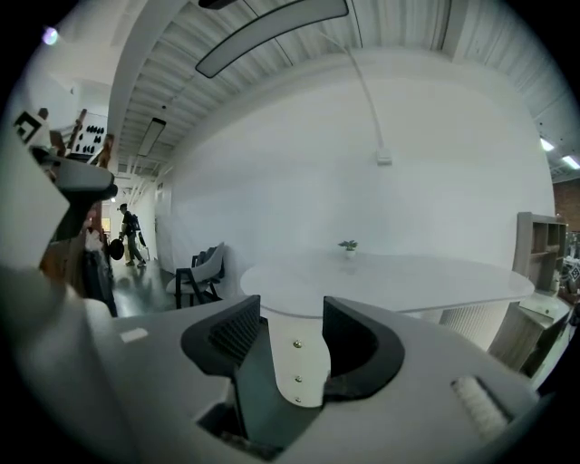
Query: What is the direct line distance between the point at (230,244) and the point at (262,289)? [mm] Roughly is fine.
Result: Around 994 mm.
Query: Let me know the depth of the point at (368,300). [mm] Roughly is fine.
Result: Around 290 mm.
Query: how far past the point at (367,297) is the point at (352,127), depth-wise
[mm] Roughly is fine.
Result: Around 424 mm.
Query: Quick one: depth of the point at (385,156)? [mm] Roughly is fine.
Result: Around 642 mm.
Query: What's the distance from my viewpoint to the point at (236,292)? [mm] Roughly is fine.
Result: Around 1226 mm.
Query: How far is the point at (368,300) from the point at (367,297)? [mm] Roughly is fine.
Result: Around 16 mm.
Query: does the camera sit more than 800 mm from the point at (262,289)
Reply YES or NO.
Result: NO.
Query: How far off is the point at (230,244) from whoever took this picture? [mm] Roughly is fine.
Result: Around 1234 mm.
